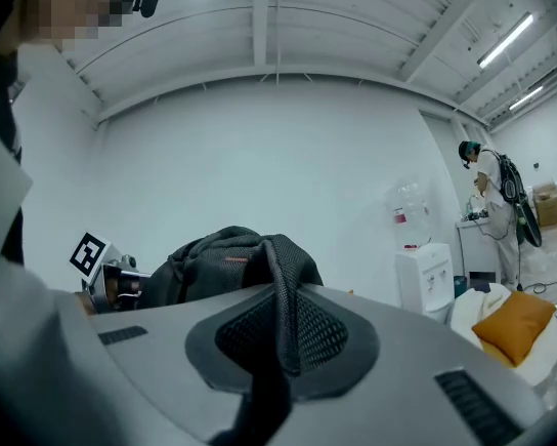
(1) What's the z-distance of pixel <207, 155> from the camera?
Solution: 1129 millimeters
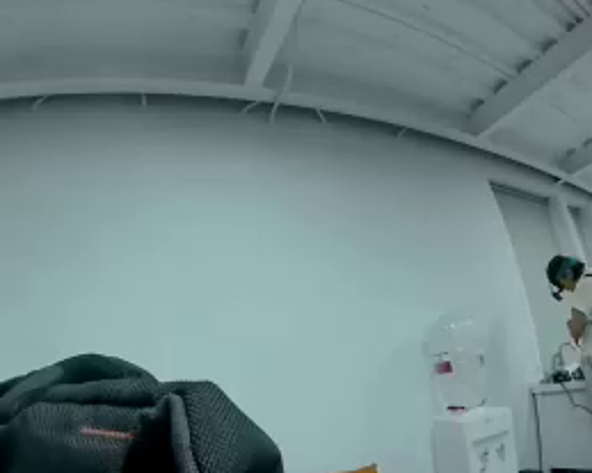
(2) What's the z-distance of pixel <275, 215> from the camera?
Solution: 1880 millimeters
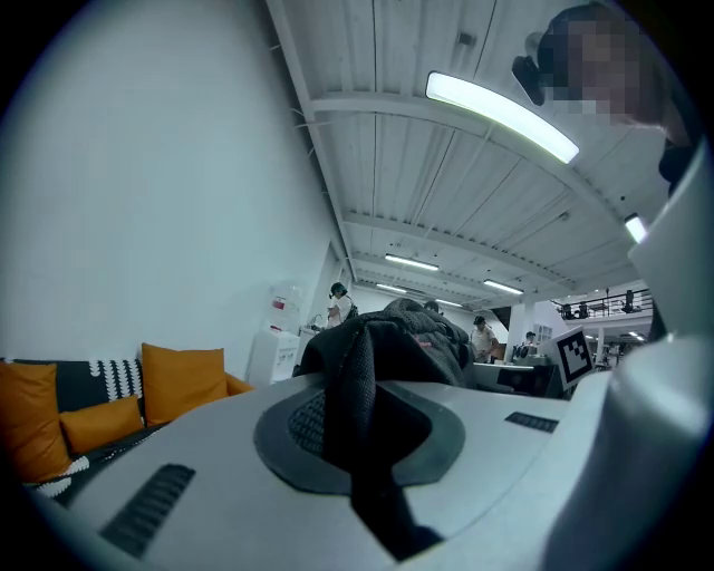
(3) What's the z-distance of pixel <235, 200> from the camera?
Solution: 934 millimeters
